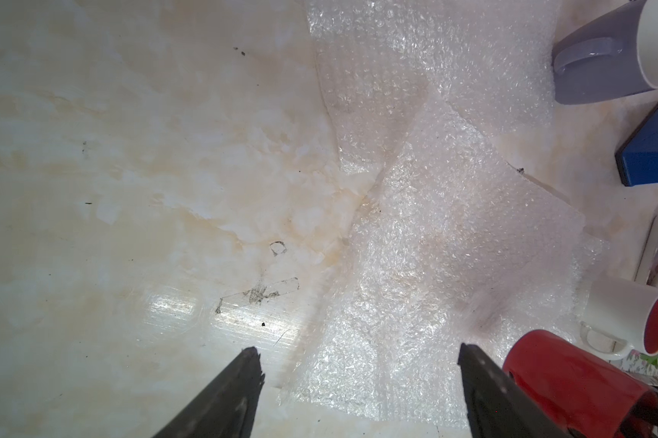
**Once the photo is flipped left to right, which side of the frame holds the white mug at pixel (630, 310), left or right?**
left

**Laying a cloth over one half of the frame, right or left, which half leaves the white mug at pixel (630, 310) covered?**
right

**I want a half-size crop that includes the part of the bubble wrap at pixel (472, 46). Which half do I discard, left or right?**
left

